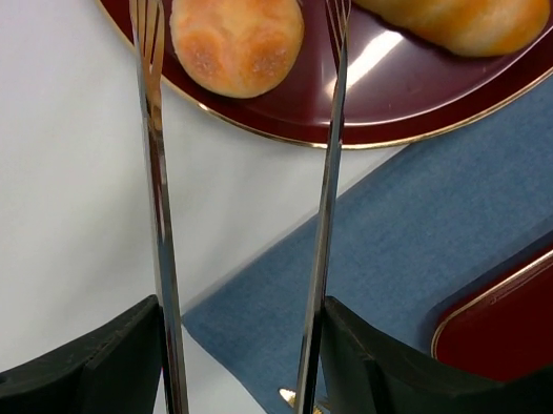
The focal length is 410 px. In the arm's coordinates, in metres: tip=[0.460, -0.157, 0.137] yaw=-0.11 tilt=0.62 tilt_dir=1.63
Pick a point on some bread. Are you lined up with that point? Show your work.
Bread: at (237, 44)
Spot straight below the gripper: (269, 234)
Gap right in the picture ≈ -0.010 m
Gap up in the picture ≈ 0.102 m
Picture right, in the arm's axes = (cos(yaw), sin(yaw)) = (cos(-0.11), sin(-0.11)) = (0.994, -0.110)
Picture up, in the arm's axes = (-sin(yaw), cos(yaw)) = (0.110, 0.994)
Move = gap right · picture right + gap up · picture up = -0.010 · (0.994, -0.110) + 0.102 · (0.110, 0.994) = (0.001, 0.102) m
Target = tip + move = (0.460, -0.157) + (0.001, 0.102) = (0.461, -0.055) m
Distance to move = √(0.001² + 0.102²) = 0.102 m
Lined up (within 0.02 m)? 0.102 ≥ 0.02, so no
